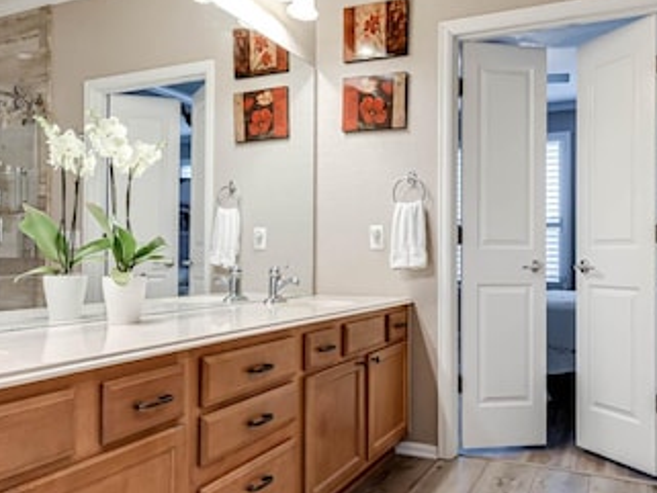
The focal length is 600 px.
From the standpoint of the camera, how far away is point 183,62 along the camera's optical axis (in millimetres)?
2333

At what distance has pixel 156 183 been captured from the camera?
2159 mm

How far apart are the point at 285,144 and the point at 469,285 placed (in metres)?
1.15

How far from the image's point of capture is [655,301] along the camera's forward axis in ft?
8.26

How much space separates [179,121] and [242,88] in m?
0.49

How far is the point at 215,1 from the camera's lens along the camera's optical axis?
8.07ft

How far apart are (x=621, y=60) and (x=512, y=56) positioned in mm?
524

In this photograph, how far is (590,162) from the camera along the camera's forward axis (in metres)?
2.92

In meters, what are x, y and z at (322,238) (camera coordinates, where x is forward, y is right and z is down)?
(3.14, -0.03, -0.04)

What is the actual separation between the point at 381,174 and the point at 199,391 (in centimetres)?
175

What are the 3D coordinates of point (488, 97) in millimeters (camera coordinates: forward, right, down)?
(2986, 815, -759)

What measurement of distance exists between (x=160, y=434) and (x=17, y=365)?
1.31 ft

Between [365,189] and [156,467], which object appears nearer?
[156,467]

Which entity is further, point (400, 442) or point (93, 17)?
point (400, 442)

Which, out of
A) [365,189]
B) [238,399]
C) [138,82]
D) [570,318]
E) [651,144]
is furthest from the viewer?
[570,318]

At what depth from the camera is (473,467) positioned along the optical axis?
2.75m

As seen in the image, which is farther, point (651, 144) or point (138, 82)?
point (651, 144)

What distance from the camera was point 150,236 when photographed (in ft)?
6.97

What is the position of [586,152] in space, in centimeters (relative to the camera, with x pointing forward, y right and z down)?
(295, 131, -48)

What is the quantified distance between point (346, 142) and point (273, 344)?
153cm

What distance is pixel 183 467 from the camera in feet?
4.78

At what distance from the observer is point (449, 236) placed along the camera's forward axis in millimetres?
2849

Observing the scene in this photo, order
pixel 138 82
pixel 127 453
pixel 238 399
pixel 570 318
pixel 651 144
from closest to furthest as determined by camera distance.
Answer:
pixel 127 453 → pixel 238 399 → pixel 138 82 → pixel 651 144 → pixel 570 318
